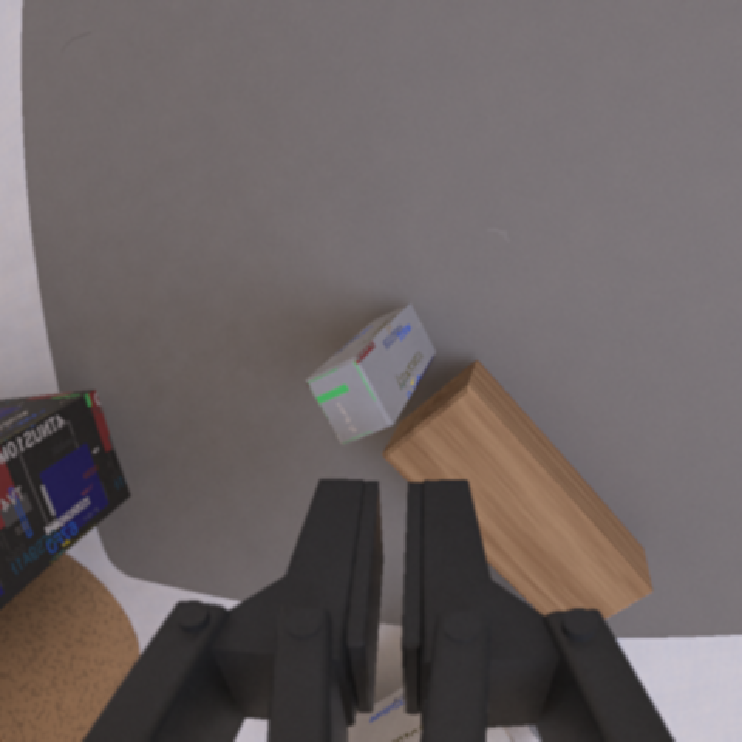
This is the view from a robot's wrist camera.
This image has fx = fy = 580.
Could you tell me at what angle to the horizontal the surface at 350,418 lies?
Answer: 0°
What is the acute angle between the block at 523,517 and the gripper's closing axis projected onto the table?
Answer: 47°
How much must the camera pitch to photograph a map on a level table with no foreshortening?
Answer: 24°
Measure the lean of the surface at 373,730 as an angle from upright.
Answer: 10°
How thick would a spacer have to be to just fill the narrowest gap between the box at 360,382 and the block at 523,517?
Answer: 0.4 inches
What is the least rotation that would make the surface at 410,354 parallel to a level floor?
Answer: 90°
